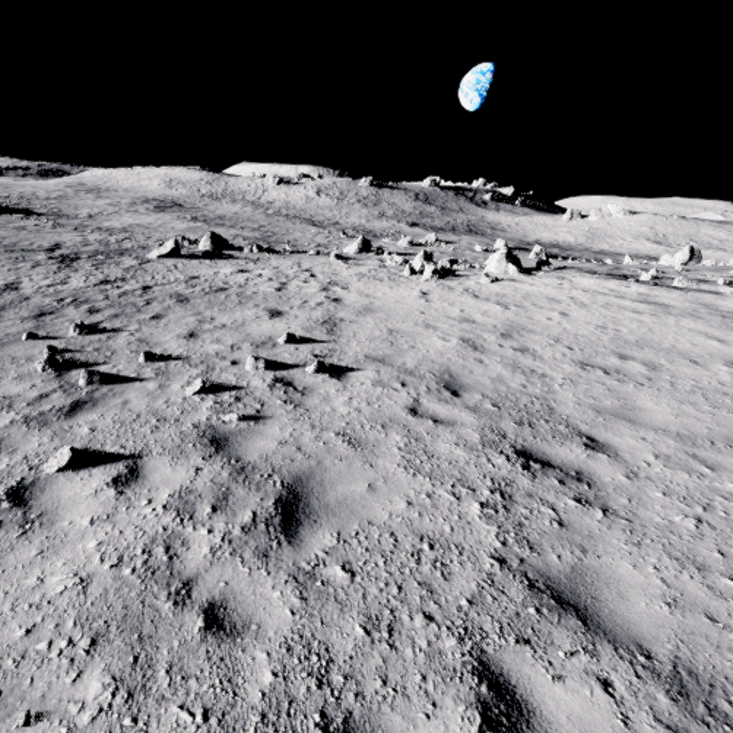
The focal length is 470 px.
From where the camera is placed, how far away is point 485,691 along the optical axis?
331cm

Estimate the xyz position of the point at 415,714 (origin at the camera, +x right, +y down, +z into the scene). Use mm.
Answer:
(284, 2142, 3118)

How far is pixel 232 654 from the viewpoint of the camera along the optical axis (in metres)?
3.34

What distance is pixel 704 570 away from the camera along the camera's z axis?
14.8 feet

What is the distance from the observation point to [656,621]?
13.0 ft

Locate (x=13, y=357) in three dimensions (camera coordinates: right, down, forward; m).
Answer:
(-6.89, -0.19, 8.58)

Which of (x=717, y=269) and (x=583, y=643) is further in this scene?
(x=717, y=269)

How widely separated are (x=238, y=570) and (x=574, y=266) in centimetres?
2452

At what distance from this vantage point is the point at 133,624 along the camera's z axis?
346 cm

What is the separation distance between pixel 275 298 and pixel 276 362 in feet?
21.6

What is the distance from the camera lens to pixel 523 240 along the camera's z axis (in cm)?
6988

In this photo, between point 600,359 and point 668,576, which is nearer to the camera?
point 668,576

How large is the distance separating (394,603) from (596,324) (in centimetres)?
1034

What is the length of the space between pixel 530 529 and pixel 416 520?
43.2 inches

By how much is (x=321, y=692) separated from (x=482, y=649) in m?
1.19

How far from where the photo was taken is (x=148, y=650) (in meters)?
3.29

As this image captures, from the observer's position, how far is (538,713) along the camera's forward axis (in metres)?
3.22

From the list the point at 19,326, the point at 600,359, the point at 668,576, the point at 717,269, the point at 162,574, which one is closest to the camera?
the point at 162,574

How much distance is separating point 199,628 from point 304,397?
4.21 m

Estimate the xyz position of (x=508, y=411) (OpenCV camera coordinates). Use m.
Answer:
(2.12, 0.64, 7.36)

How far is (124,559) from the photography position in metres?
4.02

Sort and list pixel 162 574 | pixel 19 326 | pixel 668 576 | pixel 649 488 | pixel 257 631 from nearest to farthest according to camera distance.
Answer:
1. pixel 257 631
2. pixel 162 574
3. pixel 668 576
4. pixel 649 488
5. pixel 19 326

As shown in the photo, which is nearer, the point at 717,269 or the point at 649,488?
the point at 649,488
